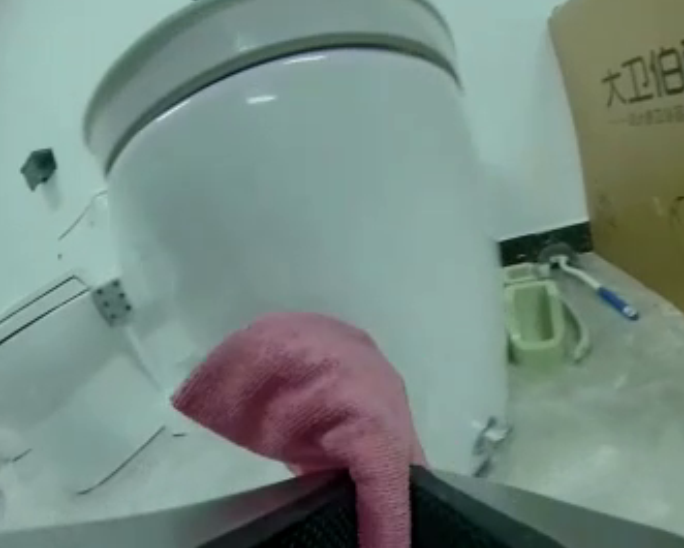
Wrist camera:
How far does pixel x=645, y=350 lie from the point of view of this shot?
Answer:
Around 357 mm.
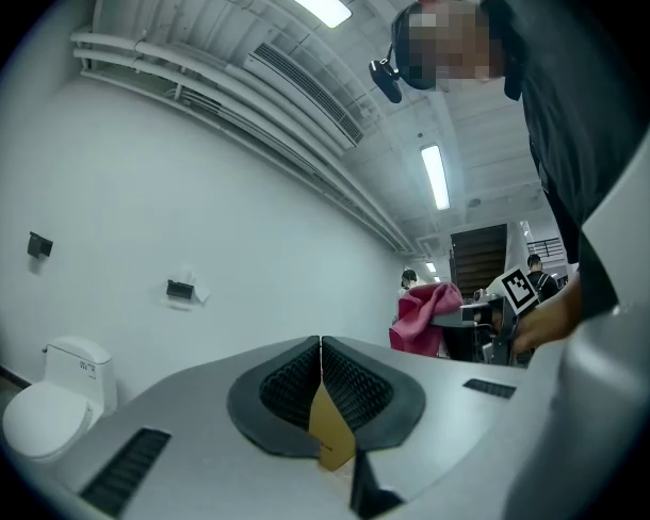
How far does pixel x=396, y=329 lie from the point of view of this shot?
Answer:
Around 224 mm.
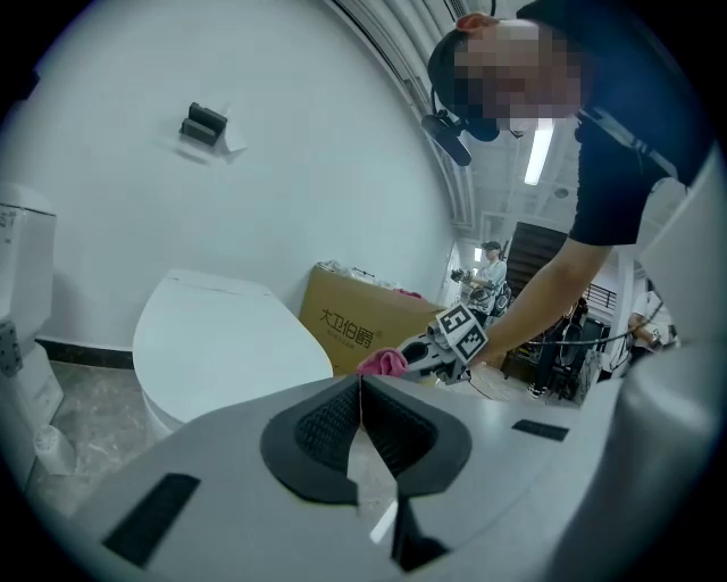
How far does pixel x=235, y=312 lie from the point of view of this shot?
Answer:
Around 374 mm.
